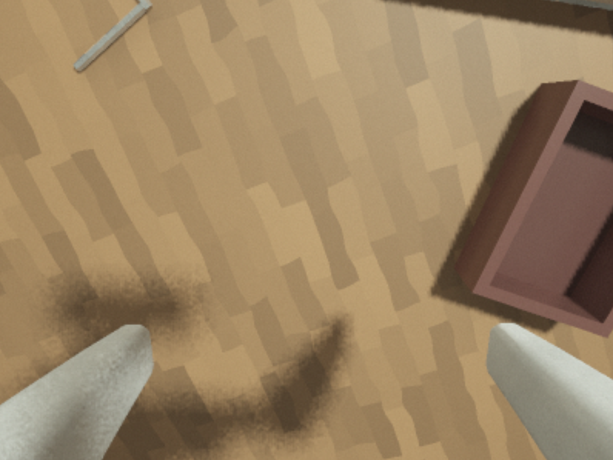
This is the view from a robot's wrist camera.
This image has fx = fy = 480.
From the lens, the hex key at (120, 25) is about 0.241 m away.
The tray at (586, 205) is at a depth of 0.251 m.
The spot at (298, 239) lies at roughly 0.266 m from the camera.
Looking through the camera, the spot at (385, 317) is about 0.275 m away.
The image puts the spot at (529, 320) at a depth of 0.271 m.
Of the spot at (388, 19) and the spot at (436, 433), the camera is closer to the spot at (388, 19).
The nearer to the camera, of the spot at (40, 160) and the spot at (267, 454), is the spot at (40, 160).
